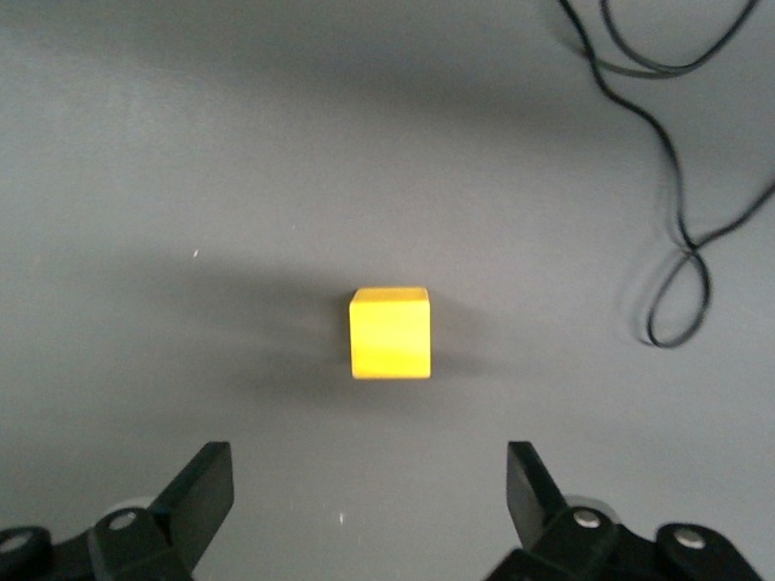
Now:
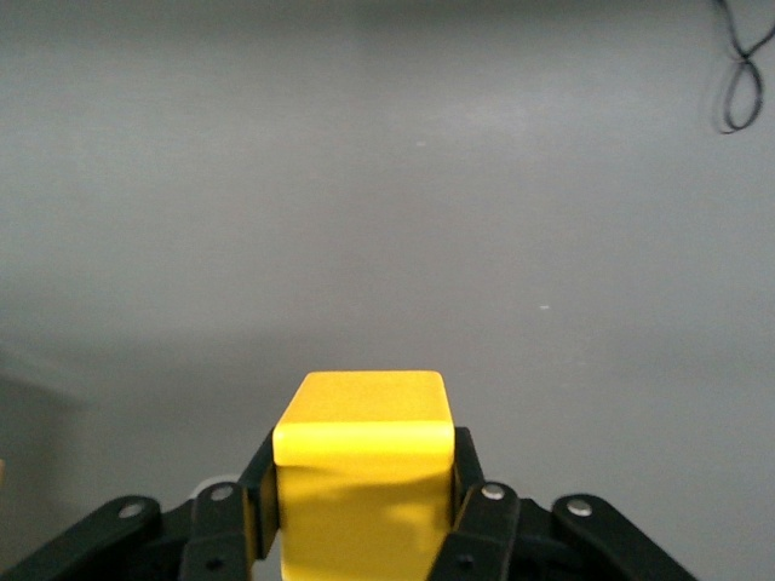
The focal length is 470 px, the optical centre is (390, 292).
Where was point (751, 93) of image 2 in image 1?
[692, 300]
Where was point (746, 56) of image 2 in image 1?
[694, 247]
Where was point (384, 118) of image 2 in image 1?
[151, 199]
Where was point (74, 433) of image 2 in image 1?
out of view
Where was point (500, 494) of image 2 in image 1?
on the gripper
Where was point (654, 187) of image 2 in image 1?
[529, 392]
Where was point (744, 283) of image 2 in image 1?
hidden
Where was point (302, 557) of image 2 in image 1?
out of view
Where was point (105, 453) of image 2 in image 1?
out of view
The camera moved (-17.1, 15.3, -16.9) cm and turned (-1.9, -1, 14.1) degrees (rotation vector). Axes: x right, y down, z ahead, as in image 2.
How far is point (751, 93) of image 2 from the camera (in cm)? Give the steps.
Same point in image 1: (692, 300)
Lens distortion: small
Without the rotation = (692, 300) rotated by (1.9, 1, -14.1) degrees = (695, 209)
Shift in y = 209 - 93 = 116 px
Pixels from centre = 209 - 292 = -83 px
Depth = (focal length * move down - pixels from centre * move ahead) / shift = (470 * 15.3 - (-83) * (-16.9)) / 116 = (7191 - 1402.7) / 116 = 5788.3 / 116 = 49.9 cm
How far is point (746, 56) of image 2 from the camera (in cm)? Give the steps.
Same point in image 1: (694, 247)
Lens distortion: small
Without the rotation = (694, 247) rotated by (1.9, 1, -14.1) degrees = (685, 156)
Shift in y = 156 - 56 = 100 px
Pixels from centre = 156 - 292 = -136 px
Depth = (focal length * move down - pixels from centre * move ahead) / shift = (470 * 15.3 - (-136) * (-16.9)) / 100 = (7191 - 2298.4) / 100 = 4892.6 / 100 = 48.9 cm
